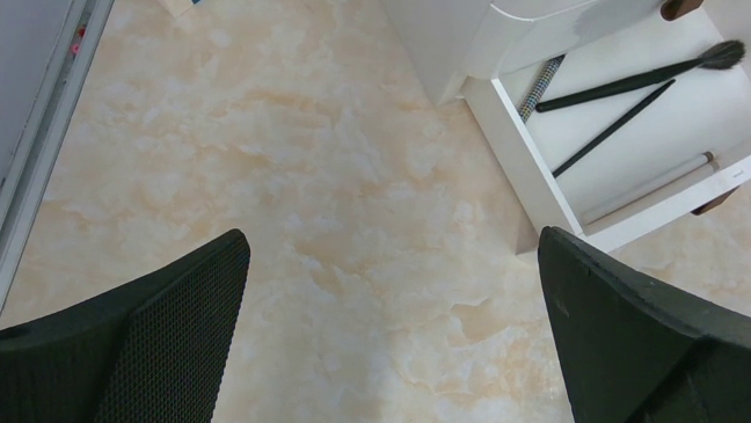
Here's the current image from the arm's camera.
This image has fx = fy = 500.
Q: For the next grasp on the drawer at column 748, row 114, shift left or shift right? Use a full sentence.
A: To center on the drawer at column 748, row 114, the arm must translate right.
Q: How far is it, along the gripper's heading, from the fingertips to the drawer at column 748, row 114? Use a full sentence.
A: The forward offset of the drawer at column 748, row 114 from the gripper's fingertips along the approach axis is 22.0 centimetres.
